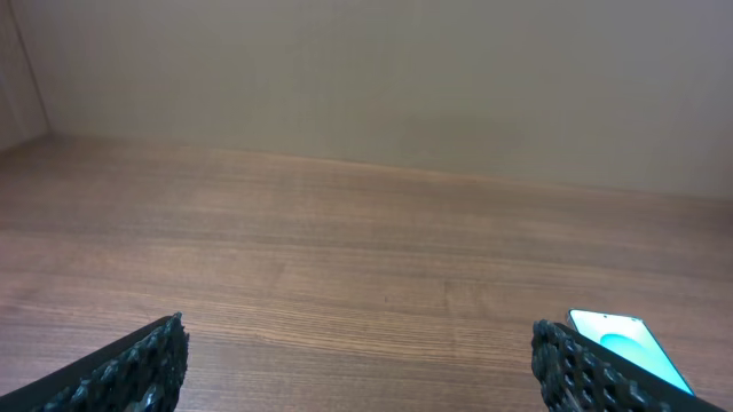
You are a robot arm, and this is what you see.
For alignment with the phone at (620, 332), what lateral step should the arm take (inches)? right by 8.9 in
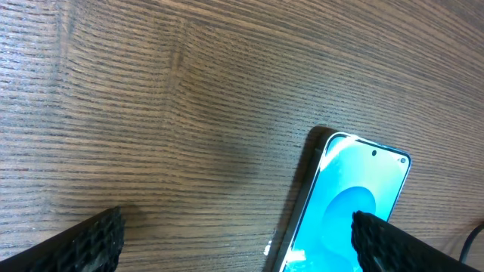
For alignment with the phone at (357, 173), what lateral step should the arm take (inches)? right by 2.6 in
